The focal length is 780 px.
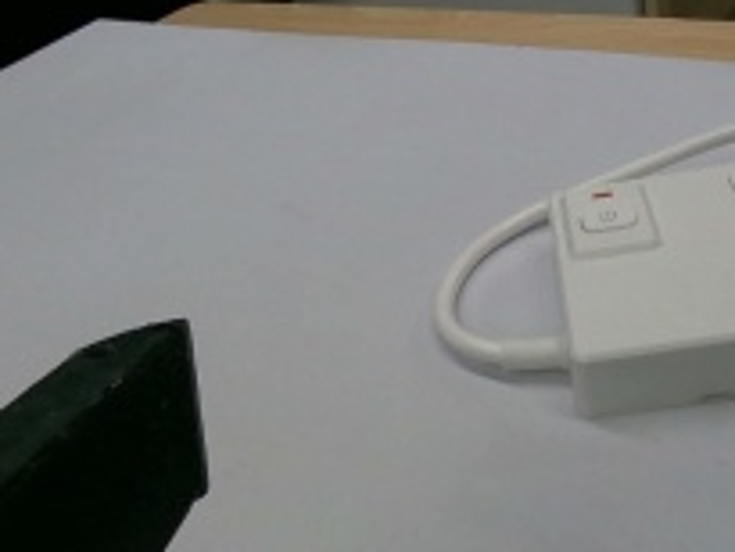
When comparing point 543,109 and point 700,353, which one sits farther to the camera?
point 543,109

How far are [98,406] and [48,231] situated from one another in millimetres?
353

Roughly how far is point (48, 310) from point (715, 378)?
269 millimetres

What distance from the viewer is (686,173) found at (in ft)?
0.848

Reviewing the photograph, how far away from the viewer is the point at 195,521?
0.761ft

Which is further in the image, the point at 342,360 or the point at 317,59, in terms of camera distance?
the point at 317,59

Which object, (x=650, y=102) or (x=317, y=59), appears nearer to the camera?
(x=650, y=102)

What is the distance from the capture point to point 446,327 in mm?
258

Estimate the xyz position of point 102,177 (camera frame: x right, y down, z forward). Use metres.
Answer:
(-0.138, -0.052, 0.442)

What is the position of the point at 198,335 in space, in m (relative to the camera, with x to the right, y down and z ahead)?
(-0.061, 0.022, 0.304)

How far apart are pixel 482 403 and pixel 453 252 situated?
82 mm

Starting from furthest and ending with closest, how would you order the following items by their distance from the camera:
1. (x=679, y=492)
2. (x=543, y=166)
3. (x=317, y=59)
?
1. (x=317, y=59)
2. (x=543, y=166)
3. (x=679, y=492)

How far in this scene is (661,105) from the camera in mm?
348

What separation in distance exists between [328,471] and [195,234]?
167 millimetres

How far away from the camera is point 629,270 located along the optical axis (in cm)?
22.9

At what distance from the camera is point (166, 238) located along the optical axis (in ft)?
1.218

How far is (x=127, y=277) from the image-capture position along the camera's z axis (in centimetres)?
35.2

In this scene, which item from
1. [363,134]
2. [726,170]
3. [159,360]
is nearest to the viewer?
[159,360]

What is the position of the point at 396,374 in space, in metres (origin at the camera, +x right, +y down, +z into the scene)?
(0.010, 0.032, 0.258)

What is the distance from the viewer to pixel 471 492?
0.211 meters

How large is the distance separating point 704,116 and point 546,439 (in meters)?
0.191

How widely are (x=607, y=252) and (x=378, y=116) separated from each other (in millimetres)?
206

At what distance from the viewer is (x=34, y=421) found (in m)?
0.076
